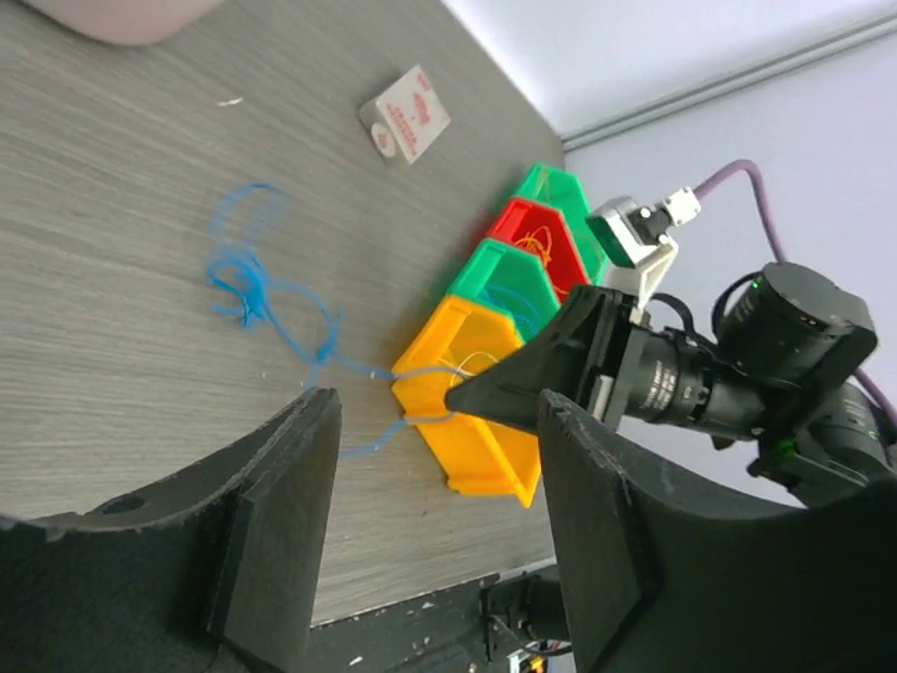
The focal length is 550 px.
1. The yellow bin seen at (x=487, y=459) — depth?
around 49.0 centimeters
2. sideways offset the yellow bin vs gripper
3.8 centimeters to the right
